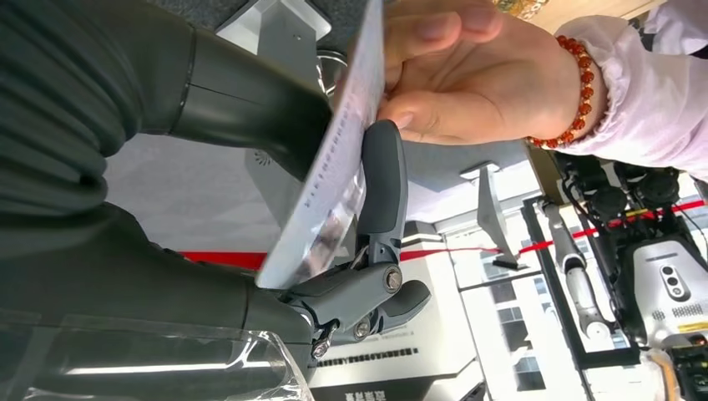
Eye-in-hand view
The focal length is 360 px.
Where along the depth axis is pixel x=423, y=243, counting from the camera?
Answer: around 5.62 m
